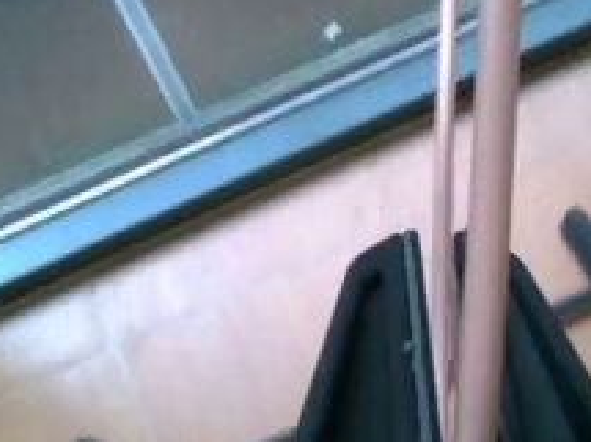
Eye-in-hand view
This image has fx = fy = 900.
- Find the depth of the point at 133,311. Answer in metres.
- 1.31 meters
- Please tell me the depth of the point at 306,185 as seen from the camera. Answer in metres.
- 1.35 meters
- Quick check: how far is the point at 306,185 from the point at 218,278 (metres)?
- 0.19 meters
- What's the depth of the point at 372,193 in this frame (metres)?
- 1.33 meters
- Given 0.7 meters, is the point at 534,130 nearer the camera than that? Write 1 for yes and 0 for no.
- 0
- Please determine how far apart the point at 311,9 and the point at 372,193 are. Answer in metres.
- 0.29 meters
